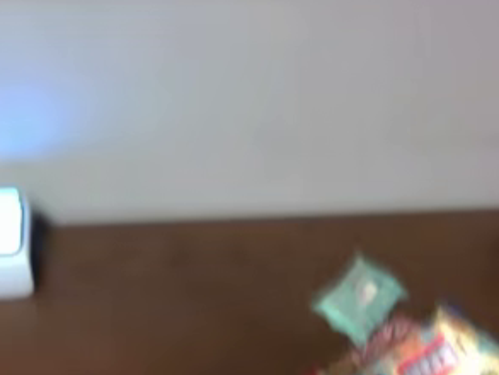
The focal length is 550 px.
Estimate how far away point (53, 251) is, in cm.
82.7
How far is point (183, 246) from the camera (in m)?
0.83
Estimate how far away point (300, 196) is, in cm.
84.6
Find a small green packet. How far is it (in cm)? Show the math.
Pixel: (355, 305)
Opposite edges: (340, 281), (382, 320)
Size in the image = sqrt((382 - 340)**2 + (320 - 281)**2) = 57 px
Actual size ~ 7.2 cm
Distance from the camera = focal length * actual size / size in the image = 550 * 7.2 / 57 = 69.5 cm
